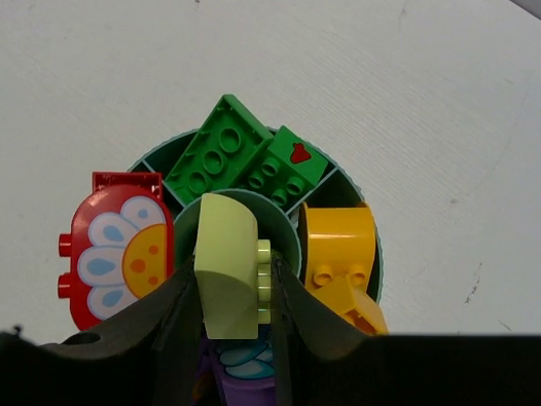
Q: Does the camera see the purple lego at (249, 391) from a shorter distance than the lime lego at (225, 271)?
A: no
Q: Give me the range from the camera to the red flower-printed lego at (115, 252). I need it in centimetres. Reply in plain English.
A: From the lens, the red flower-printed lego at (115, 252) is about 15.2 centimetres away.
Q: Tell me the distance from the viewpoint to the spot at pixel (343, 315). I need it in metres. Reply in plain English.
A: Looking through the camera, the spot at pixel (343, 315) is about 0.170 metres away.
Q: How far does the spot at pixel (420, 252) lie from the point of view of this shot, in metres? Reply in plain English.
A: From the viewpoint of this photo, the spot at pixel (420, 252) is 0.301 metres away.
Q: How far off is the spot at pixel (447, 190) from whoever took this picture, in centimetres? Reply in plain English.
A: The estimated depth of the spot at pixel (447, 190) from the camera is 31.3 centimetres.
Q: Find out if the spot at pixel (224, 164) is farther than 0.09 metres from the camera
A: yes
